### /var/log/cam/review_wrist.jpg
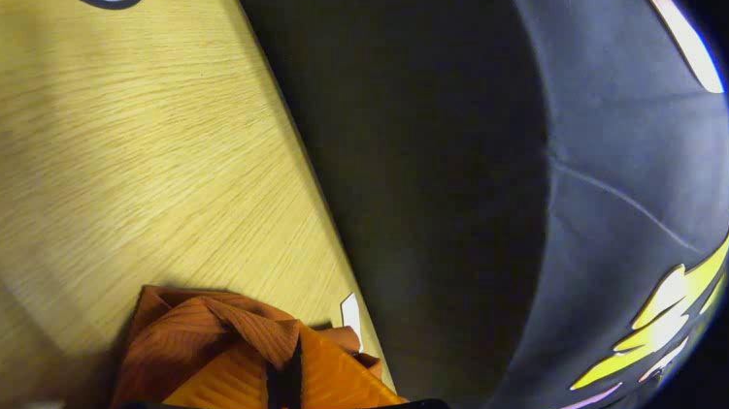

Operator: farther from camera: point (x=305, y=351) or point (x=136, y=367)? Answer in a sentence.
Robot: Point (x=305, y=351) is farther.
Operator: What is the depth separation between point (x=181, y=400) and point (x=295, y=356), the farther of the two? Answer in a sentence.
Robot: That's about 0.040 m.
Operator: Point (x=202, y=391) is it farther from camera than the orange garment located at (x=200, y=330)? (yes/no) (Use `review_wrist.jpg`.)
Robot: No.
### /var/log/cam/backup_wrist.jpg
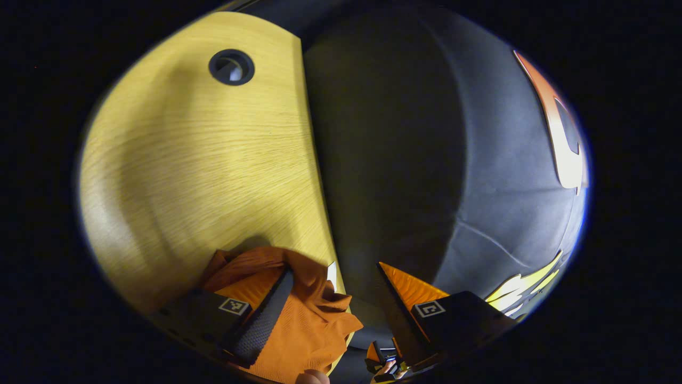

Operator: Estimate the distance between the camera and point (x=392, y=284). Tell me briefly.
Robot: Somewhere near 0.099 m.
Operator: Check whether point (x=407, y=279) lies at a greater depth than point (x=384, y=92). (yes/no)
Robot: No.
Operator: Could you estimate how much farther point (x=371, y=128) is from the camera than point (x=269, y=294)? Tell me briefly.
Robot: Around 0.107 m, I think.
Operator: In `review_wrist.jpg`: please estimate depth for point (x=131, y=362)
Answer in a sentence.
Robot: That's 0.072 m.
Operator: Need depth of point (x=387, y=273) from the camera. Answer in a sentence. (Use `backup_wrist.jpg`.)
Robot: Point (x=387, y=273) sits about 0.115 m away.
